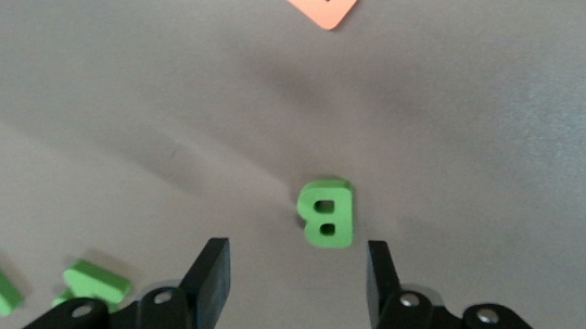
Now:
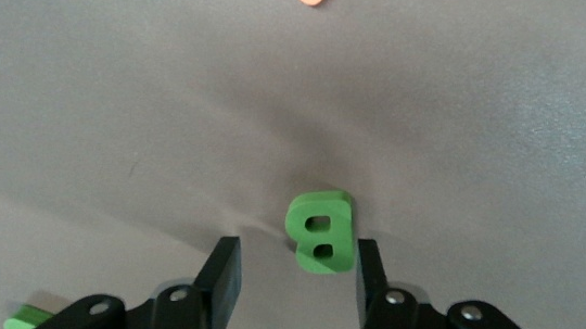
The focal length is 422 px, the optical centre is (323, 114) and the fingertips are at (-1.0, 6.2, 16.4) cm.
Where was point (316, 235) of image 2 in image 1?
[322, 215]
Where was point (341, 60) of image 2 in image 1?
[350, 73]
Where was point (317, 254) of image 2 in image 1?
[322, 231]
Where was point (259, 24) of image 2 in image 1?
[284, 41]
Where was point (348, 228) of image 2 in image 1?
[350, 212]
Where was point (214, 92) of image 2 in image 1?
[244, 94]
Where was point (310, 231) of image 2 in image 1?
[317, 212]
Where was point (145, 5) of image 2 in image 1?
[192, 21]
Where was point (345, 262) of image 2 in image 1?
[346, 239]
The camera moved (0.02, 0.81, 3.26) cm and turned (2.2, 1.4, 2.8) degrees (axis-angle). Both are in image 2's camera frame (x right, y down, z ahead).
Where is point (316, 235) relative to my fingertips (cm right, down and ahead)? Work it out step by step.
Match in image 1: (322, 215)
Lens distortion: small
With the camera's turn undone = (322, 215) rotated by (-2.2, -1.4, -2.8) degrees = (317, 232)
Shift in y = 232 - 235 = -3 px, too small to triangulate
Estimated depth ≈ 16.0 cm
Right of the camera = (x - centre x) × depth / focal length = (316 - 323) × 16.0 / 422 = -0.3 cm
Down from the camera = (y - centre y) × depth / focal length = (235 - 114) × 16.0 / 422 = 4.6 cm
From the fingertips = (right, down, depth) - fingertips = (-0.3, 4.6, 16.0) - (-1.0, 6.2, 16.4) = (0.7, -1.6, -0.4) cm
Would the fingertips close on that exact spot? maybe
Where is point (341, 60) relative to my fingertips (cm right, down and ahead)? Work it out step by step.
Match in image 1: (350, 73)
Lens distortion: small
With the camera's turn undone = (350, 73) rotated by (-2.2, -1.4, -2.8) degrees = (338, 88)
Shift in y = 88 - 60 = 28 px
Pixels from centre = 88 - 114 = -26 px
Depth = (focal length × move down - pixels from centre × move ahead) / shift = (422 × 0.81 - (-26) × 3.26) / 28 = (341.82 - (-84.76)) / 28 = 426.58 / 28 = 15.2 cm
Right of the camera = (x - centre x) × depth / focal length = (341 - 323) × 15.2 / 422 = 0.6 cm
Down from the camera = (y - centre y) × depth / focal length = (60 - 114) × 15.2 / 422 = -1.9 cm
From the fingertips = (right, down, depth) - fingertips = (0.6, -1.9, 15.2) - (-1.0, 6.2, 16.4) = (1.6, -8.1, -1.2) cm
Would the fingertips close on that exact spot? no
